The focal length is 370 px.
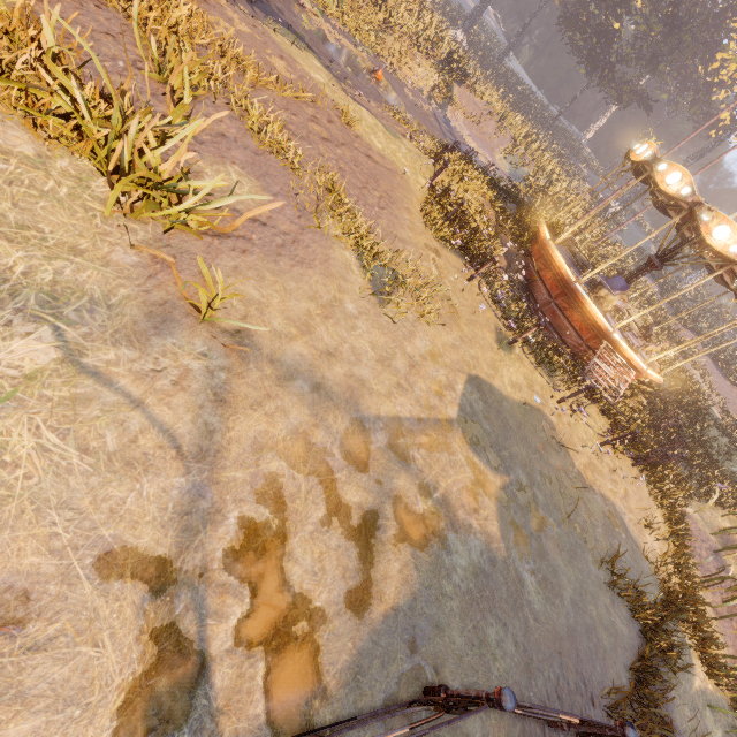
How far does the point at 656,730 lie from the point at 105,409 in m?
8.14

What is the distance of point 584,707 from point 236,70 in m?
12.0

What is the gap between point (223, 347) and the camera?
4012 mm

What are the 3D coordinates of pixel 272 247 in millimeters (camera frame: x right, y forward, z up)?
(-1391, 5332, 1758)

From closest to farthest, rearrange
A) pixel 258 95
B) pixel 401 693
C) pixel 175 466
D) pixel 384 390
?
1. pixel 175 466
2. pixel 401 693
3. pixel 384 390
4. pixel 258 95

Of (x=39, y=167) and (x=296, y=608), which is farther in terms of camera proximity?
(x=39, y=167)

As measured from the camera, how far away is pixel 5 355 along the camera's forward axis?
273cm

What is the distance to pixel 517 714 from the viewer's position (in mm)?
4156

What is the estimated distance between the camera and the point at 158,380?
3350 millimetres

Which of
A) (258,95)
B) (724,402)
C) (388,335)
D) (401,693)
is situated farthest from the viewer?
(724,402)

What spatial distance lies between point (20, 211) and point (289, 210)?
3521 mm

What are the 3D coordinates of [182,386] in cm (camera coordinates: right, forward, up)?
(-175, 347, -17)

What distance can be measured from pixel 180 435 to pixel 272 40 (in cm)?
1107

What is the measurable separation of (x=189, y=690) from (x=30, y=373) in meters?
2.58

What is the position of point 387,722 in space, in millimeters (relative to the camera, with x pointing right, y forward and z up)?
(170, 3291, -3162)

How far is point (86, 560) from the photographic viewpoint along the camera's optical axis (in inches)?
101

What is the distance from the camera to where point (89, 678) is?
2316 millimetres

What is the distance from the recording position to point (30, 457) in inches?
102

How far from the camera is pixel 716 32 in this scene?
43.0 meters

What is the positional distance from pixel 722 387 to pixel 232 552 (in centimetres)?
3646

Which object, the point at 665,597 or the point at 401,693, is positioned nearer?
the point at 401,693

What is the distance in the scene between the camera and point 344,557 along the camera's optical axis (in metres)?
3.81

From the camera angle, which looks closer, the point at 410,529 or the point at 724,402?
the point at 410,529
